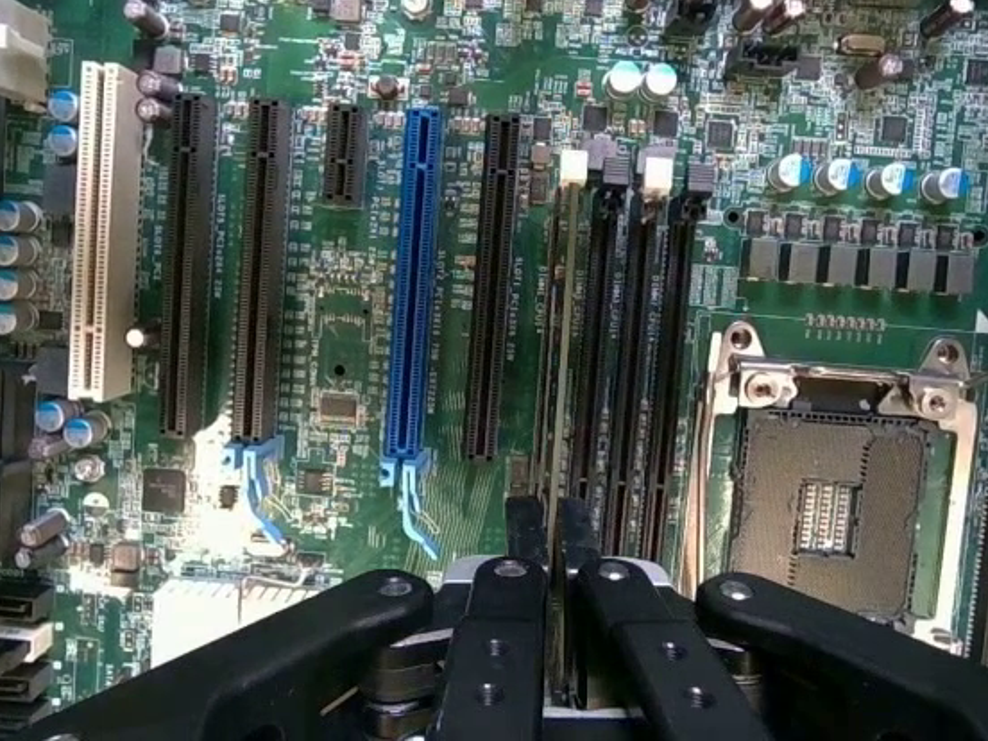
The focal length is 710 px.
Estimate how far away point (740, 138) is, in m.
0.186
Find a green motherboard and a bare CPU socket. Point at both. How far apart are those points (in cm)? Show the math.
Green motherboard: at (330, 332), depth ≈ 19.0 cm
Bare CPU socket: at (831, 491), depth ≈ 19.0 cm
Offset in the image plane ≈ 14.2 cm
Depth offset = 19.0 − 19.0 = 0.0 cm
Straight-line distance = √(offset in the image plane² + depth offset²) = √(14.2² + 0.0²) = 14.2 cm
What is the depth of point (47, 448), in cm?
18.2
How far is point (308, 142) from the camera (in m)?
0.187
